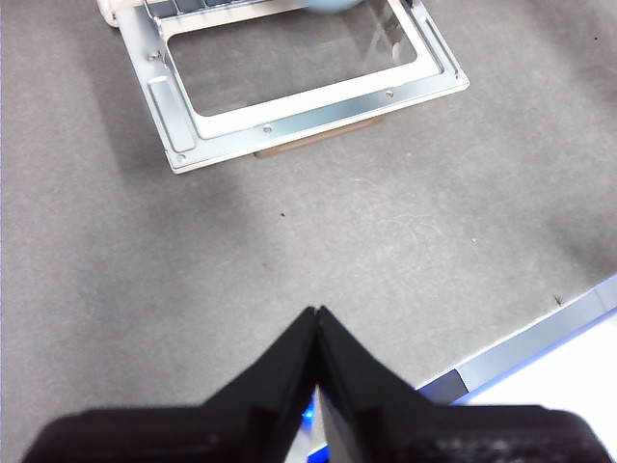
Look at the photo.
(1) What's the camera's distance to the lowered door near (289, 59)?
Solution: About 0.449 m
(2) Give me the range from the camera to the table near (387, 232).
Solution: About 0.407 m
(3) Can you tell me which is farther away, pixel (470, 75) or pixel (63, 216)?
Solution: Pixel (470, 75)
